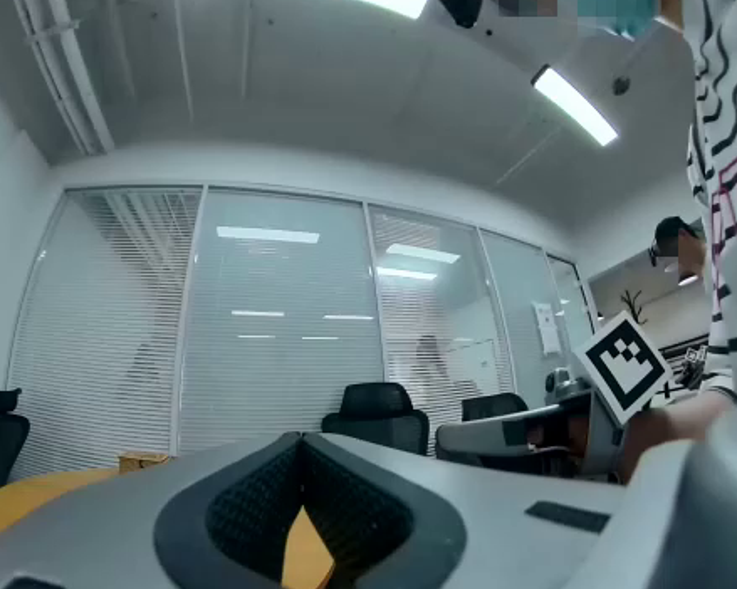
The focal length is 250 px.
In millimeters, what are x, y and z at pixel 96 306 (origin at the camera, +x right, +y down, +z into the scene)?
(-1413, 41, 854)

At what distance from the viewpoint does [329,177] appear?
1850mm

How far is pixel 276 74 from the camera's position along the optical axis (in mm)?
1803

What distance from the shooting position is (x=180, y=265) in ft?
3.76

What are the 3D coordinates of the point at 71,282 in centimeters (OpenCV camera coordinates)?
(-162.5, -10.1, 80.9)

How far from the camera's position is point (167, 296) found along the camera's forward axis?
3.476 ft

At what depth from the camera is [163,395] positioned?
2.925ft

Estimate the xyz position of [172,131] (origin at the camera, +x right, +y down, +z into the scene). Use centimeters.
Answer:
(-143.2, -133.2, 140.9)

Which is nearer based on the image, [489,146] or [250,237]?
[250,237]

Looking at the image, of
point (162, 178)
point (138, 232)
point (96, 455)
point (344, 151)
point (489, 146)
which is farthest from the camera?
point (489, 146)

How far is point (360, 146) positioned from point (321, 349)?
1.83 m

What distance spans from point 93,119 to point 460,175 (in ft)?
10.58

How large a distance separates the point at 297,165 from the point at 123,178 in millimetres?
1273

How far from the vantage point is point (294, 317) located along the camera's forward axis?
4.337ft

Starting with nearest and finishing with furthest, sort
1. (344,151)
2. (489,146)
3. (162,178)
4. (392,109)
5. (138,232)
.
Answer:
(138,232), (162,178), (344,151), (392,109), (489,146)

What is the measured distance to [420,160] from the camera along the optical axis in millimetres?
2421

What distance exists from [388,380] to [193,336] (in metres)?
1.09

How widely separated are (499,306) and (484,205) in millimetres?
1124

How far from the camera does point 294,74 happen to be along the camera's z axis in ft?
6.10

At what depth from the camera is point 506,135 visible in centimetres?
280.8

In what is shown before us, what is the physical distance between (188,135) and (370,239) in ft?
5.32

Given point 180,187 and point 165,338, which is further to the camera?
point 180,187

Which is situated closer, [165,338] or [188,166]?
[165,338]
